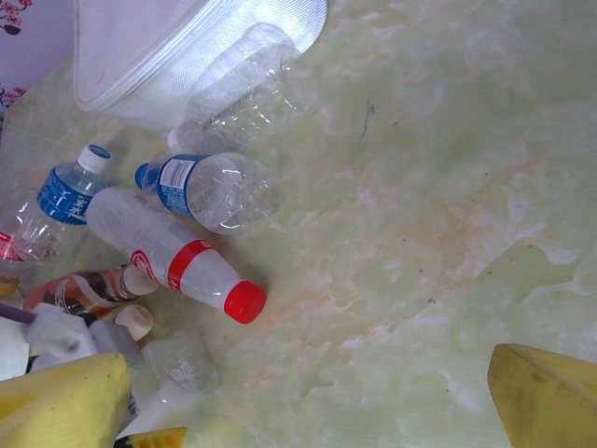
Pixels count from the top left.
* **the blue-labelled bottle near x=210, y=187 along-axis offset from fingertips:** 18.8 cm.
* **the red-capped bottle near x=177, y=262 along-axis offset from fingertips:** 18.2 cm.
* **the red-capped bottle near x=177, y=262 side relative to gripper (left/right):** Left.
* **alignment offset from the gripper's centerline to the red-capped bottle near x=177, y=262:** Left 10.1 cm; down 7.7 cm.
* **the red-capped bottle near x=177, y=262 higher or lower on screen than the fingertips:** Higher.
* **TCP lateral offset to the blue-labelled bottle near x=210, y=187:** Left 6.9 cm.
